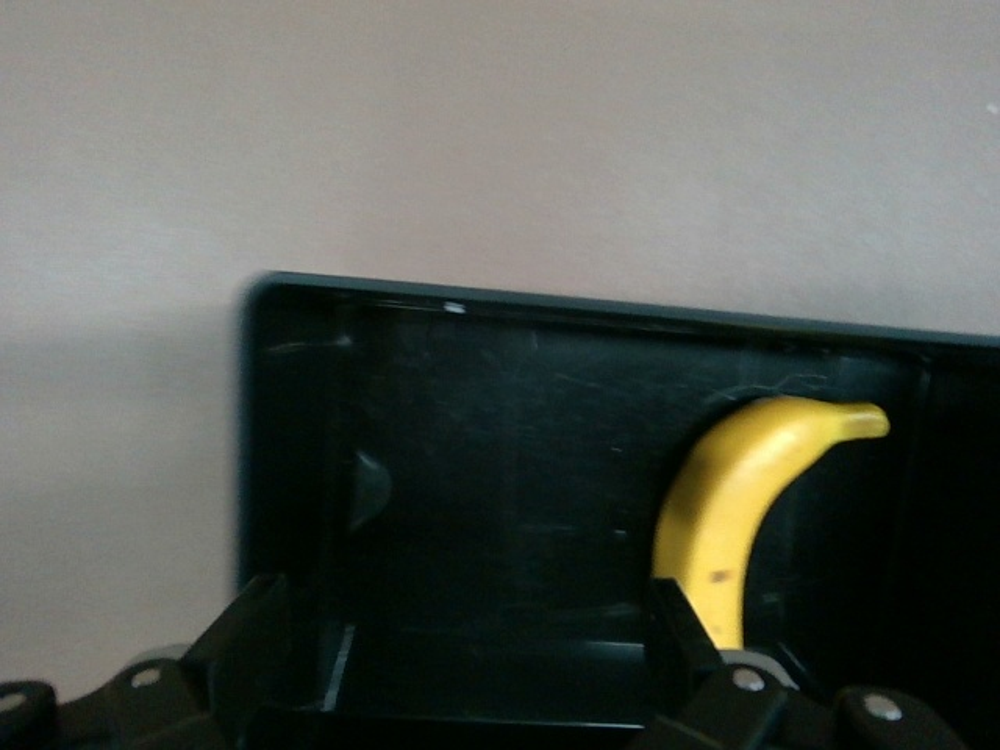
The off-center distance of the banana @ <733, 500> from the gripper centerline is 11 centimetres right.
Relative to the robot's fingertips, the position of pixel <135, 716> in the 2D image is lower.
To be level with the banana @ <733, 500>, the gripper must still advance 11 centimetres.
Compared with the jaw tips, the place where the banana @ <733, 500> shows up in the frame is higher.
